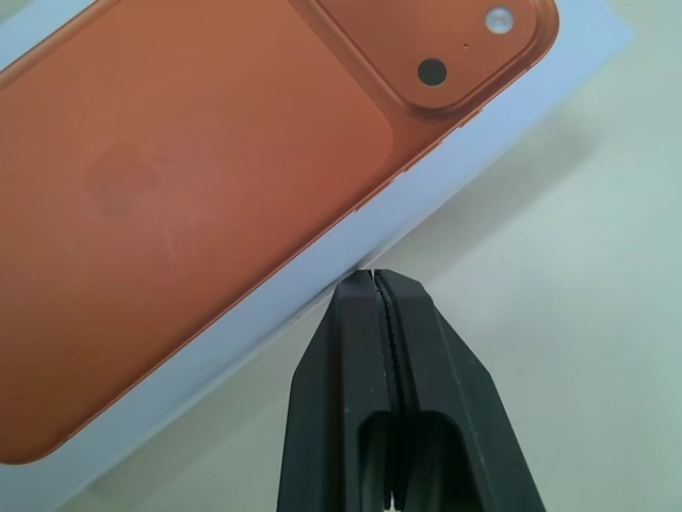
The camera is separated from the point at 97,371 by 9.0 cm.
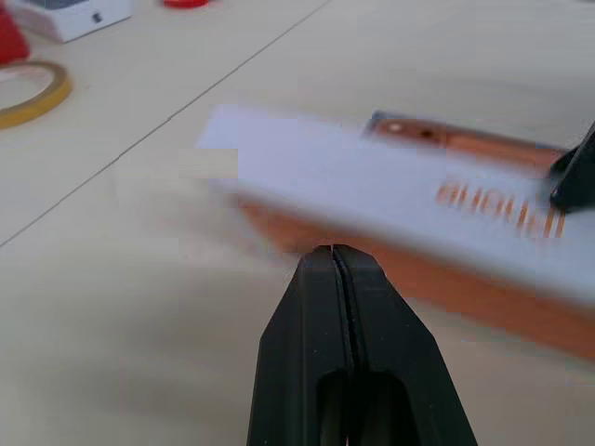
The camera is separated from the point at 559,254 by 10.6 cm.
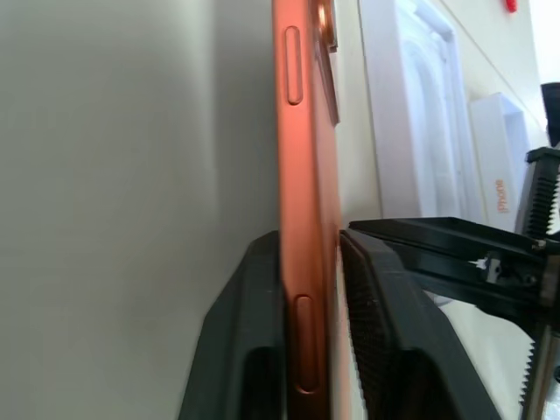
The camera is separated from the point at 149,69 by 10.0 cm.
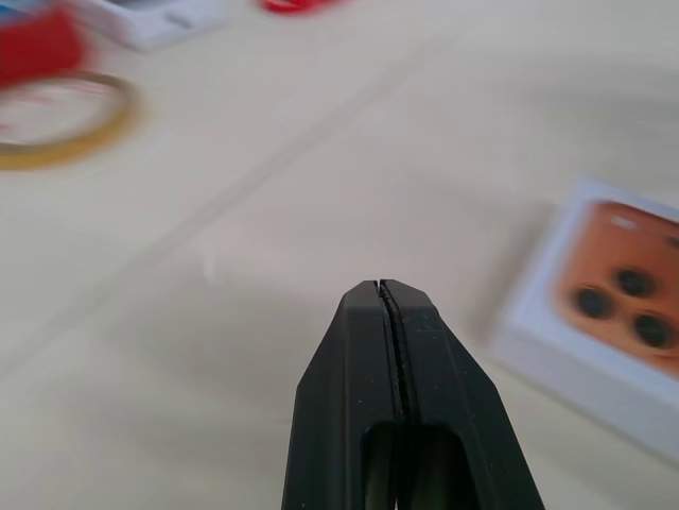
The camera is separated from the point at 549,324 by 13.0 cm.
